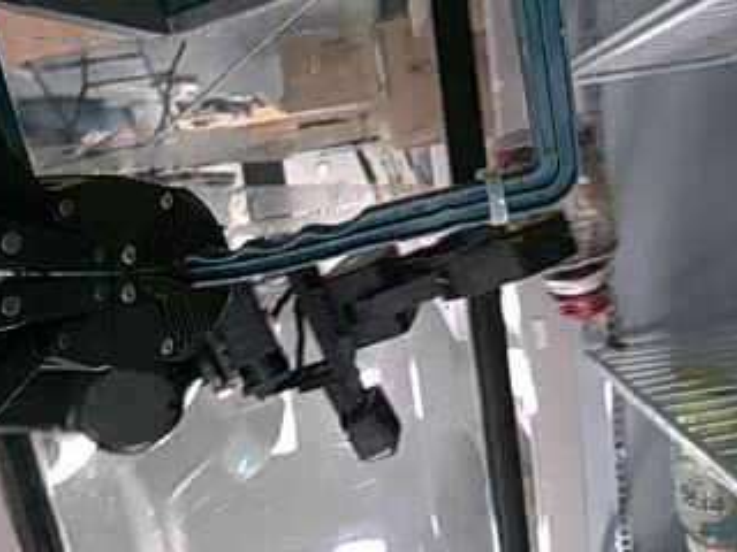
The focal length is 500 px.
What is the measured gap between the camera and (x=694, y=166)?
502 mm

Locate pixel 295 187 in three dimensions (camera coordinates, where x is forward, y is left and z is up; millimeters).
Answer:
(542, 78, 96)

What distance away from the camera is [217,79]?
52.6 cm

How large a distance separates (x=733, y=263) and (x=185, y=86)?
24.14 inches

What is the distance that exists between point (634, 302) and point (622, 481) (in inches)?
8.34

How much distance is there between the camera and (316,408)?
1.882ft

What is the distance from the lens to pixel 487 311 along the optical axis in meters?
0.529

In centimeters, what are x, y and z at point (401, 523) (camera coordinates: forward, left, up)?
(59.9, -4.0, -29.8)

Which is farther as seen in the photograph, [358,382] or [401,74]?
[401,74]

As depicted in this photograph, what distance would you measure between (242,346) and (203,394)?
214mm

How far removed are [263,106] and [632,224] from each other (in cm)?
40.7

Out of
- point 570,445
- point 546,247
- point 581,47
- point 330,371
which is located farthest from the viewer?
point 570,445

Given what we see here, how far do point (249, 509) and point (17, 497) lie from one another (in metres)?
0.235

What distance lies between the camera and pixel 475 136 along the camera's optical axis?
19.94 inches

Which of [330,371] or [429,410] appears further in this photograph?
[429,410]

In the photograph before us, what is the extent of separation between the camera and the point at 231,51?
52.1 cm

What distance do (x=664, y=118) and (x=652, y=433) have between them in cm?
34.7

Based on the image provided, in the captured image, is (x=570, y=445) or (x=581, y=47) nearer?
(x=581, y=47)

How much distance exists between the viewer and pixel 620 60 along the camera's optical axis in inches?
16.77

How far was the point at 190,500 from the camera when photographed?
0.588 meters

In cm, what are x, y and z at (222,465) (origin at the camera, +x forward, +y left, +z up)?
(58.2, 16.9, -22.0)

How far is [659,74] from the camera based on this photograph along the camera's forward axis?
0.486m

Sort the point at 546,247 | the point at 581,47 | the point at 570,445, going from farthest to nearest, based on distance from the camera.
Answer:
the point at 570,445 → the point at 581,47 → the point at 546,247
